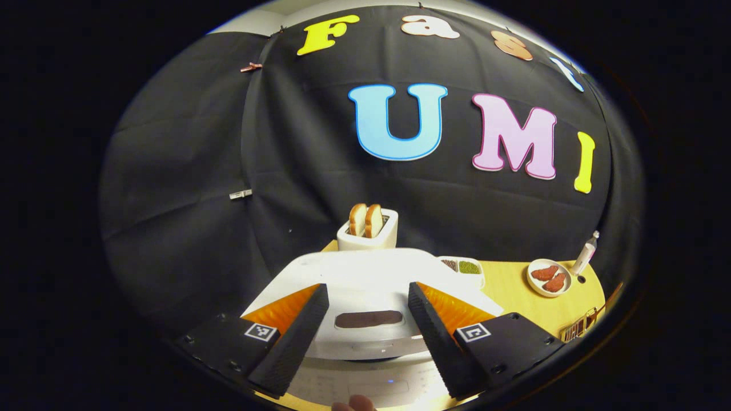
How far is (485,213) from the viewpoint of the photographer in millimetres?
507

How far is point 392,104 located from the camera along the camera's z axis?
48.7 cm

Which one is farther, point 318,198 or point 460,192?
point 318,198

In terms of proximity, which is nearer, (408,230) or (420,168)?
(420,168)

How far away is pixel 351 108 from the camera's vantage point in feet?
1.73

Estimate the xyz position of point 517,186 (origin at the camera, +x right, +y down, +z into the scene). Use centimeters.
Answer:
(48.1, -8.8, 43.6)

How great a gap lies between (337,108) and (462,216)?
1.968ft

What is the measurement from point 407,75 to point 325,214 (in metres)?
0.67

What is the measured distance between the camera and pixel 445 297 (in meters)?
0.12

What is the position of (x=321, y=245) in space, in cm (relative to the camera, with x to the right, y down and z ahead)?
(-20.4, 17.5, 78.0)

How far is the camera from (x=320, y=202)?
27.64 inches

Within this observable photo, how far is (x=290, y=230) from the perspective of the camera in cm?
78.9

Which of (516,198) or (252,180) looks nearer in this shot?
(516,198)

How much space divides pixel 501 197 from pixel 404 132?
1.287ft

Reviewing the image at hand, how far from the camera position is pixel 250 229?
74.3 cm

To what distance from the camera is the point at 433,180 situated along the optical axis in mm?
542

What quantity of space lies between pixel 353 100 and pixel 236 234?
0.79 metres

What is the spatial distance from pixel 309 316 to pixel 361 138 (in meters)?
0.58

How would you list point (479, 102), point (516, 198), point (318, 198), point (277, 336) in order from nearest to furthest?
point (277, 336)
point (479, 102)
point (516, 198)
point (318, 198)

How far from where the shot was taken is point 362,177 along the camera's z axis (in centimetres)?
61.0

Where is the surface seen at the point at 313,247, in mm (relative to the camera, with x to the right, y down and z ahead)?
(-245, 192, 796)

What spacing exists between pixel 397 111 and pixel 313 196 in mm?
472

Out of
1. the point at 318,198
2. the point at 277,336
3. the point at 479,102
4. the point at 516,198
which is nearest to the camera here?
the point at 277,336
